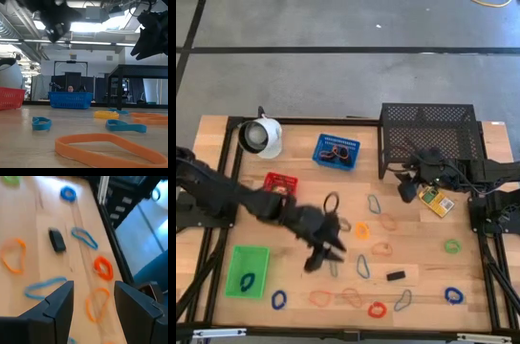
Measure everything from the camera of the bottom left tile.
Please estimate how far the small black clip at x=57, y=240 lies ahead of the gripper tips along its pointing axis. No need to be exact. 21 centimeters
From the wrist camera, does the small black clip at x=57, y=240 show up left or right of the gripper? left
